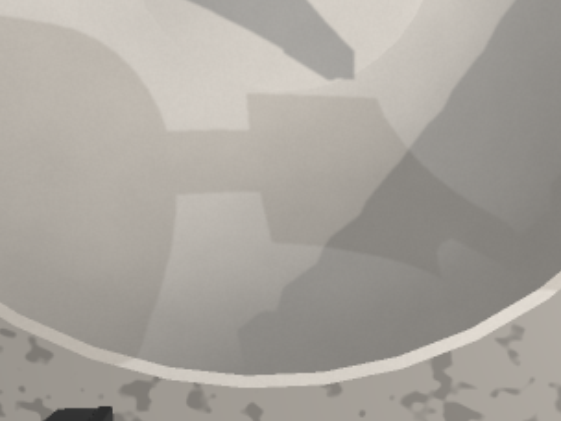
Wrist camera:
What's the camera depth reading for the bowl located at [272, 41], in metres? approximately 0.186 m
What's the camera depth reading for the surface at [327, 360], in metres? approximately 0.151 m
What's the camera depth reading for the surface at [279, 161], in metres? approximately 0.189 m
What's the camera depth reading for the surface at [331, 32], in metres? approximately 0.183 m
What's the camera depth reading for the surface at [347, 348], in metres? approximately 0.153 m
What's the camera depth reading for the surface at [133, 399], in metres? approximately 0.227 m
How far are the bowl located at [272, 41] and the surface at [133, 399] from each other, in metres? approximately 0.119 m
